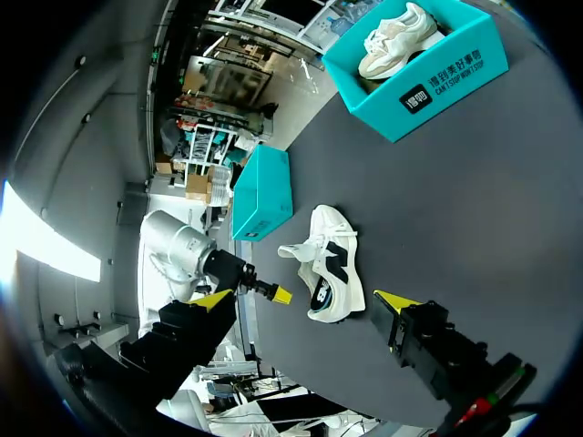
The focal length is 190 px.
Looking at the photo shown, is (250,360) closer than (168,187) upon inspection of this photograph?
Yes

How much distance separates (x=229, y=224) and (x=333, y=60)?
5.181 ft

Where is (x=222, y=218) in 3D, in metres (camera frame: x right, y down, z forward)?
(-1.553, -0.119, 3.411)

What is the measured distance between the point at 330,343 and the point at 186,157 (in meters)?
4.247

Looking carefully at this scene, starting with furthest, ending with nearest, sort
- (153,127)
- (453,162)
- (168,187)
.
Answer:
(168,187) → (153,127) → (453,162)

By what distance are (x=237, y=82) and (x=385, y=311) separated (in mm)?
5606

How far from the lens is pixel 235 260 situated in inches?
14.45

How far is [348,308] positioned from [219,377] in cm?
260.9

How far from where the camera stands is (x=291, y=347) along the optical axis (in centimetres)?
61.8

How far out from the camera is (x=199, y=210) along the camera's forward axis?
450.4 centimetres

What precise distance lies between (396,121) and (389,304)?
13.78 inches

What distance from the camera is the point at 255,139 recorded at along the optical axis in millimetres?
3242

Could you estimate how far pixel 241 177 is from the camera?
2.991ft

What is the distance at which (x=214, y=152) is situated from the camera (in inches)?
138.05

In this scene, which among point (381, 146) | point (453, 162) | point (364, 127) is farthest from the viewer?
point (364, 127)

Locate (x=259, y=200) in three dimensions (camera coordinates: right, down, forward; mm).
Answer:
(-152, -79, 628)

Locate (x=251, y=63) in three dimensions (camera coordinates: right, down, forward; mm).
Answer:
(-1358, -4169, 3502)

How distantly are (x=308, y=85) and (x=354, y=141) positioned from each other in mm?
2591

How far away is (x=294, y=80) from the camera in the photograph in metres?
2.732

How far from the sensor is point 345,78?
0.375 meters

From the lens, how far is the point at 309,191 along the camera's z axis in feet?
2.037

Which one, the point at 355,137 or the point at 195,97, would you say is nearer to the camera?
the point at 355,137

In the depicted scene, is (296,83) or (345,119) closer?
(345,119)
